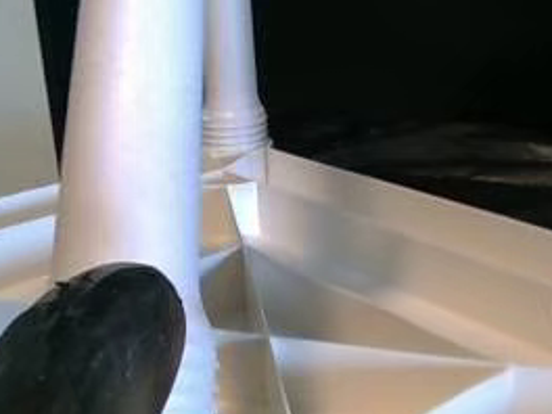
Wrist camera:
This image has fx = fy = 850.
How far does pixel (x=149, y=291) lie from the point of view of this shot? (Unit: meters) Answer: 0.095 m
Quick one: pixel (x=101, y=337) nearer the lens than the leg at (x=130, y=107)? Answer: yes
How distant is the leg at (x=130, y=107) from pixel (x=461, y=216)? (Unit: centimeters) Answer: 28.1 cm
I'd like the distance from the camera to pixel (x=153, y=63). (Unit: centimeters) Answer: 23.9 cm
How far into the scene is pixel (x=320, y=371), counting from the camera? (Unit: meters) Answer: 0.336 m
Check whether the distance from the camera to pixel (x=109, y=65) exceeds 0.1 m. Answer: yes
